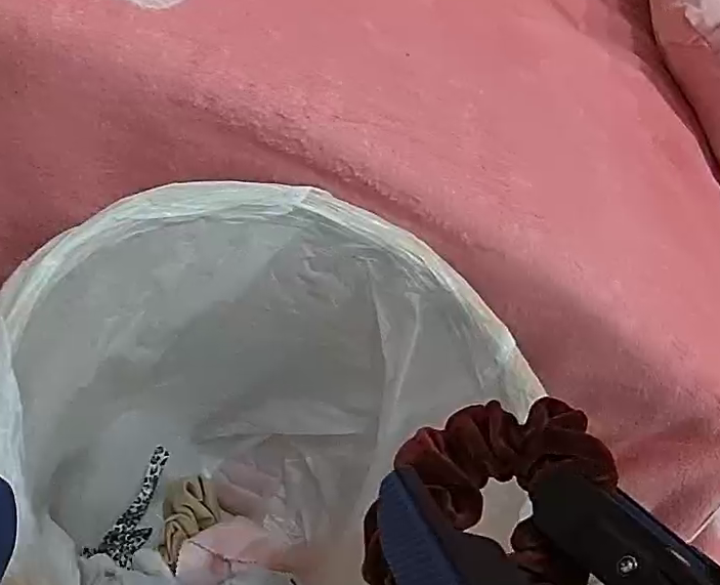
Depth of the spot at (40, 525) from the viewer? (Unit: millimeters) I'd estimate 172 millimeters.
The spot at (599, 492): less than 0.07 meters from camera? no
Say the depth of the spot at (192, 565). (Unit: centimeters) Roughly 35.7 centimeters.
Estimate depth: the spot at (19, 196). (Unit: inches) The depth is 13.3 inches.
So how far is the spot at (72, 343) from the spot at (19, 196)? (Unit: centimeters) Somewhere around 13.4 centimeters.
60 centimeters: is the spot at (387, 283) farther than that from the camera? no
